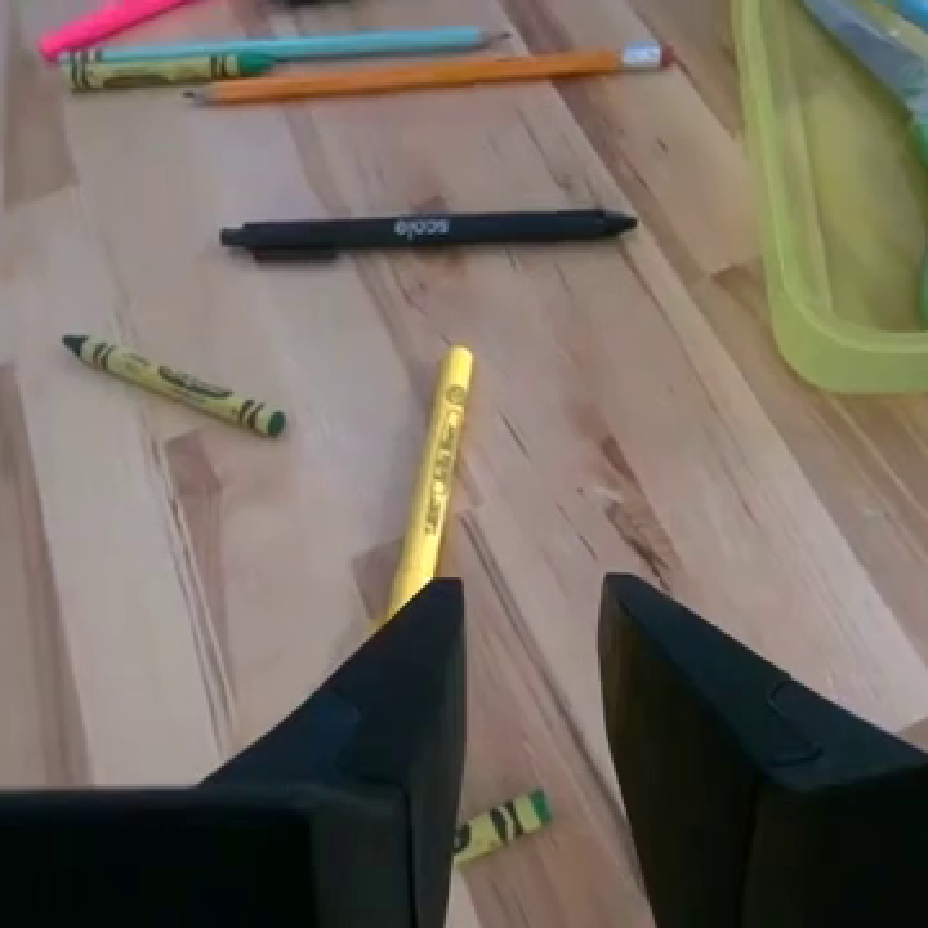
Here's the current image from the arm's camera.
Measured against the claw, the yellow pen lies left.
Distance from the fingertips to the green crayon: twenty centimetres.
